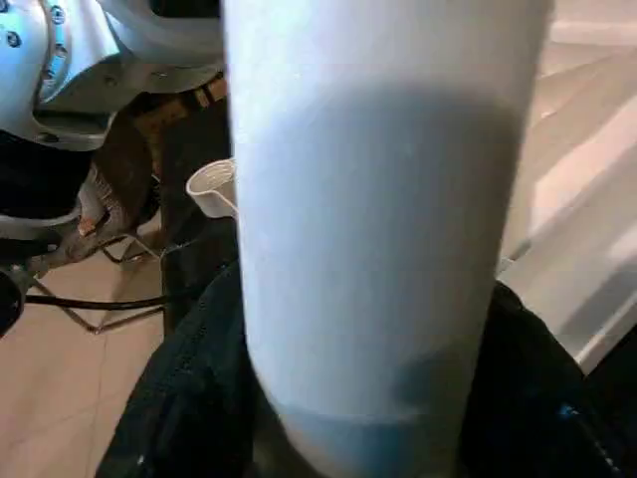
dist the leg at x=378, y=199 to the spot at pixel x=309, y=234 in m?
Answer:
0.012 m
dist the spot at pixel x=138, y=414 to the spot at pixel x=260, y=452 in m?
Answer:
0.030 m
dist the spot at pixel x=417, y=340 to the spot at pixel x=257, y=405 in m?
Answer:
0.035 m
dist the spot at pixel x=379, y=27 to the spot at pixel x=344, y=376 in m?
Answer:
0.054 m
